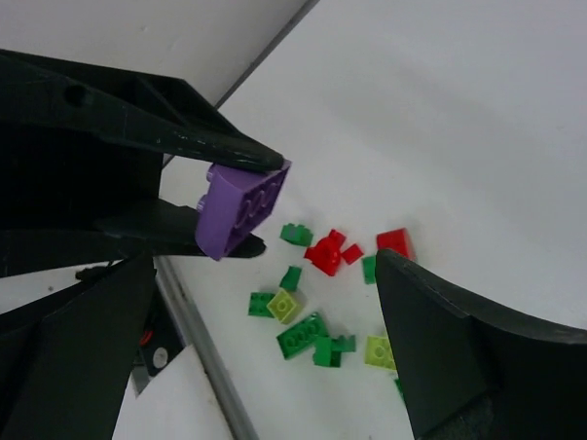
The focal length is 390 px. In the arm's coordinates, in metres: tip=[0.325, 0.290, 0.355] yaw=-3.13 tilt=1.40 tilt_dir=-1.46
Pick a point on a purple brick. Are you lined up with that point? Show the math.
Purple brick: at (239, 201)
Going straight down, the gripper lands at: (428, 355)
Offset right in the image ~ 0.000 m
Offset up in the image ~ 0.017 m
Image right, in the arm's axes = (cos(yaw), sin(yaw)) = (cos(-3.13), sin(-3.13)) = (-1.000, -0.012)
Image up, in the arm's axes = (-sin(yaw), cos(yaw)) = (0.012, -1.000)
Move = offset right * image right + offset up * image up = 0.000 * (-1.000, -0.012) + 0.017 * (0.012, -1.000) = (0.000, -0.017) m
Target = tip + move = (0.325, 0.290) + (0.000, -0.017) = (0.325, 0.273) m
Length of the move = sqrt(0.000**2 + (-0.017)**2) = 0.017 m
Lined up (within 0.02 m)? 0.017 < 0.02, so yes
